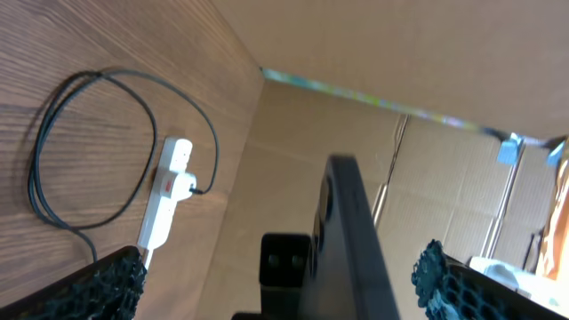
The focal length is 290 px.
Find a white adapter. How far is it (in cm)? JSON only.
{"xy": [174, 181], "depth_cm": 48.4}
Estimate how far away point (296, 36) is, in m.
0.576
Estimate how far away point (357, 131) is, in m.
0.843
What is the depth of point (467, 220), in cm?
77.4
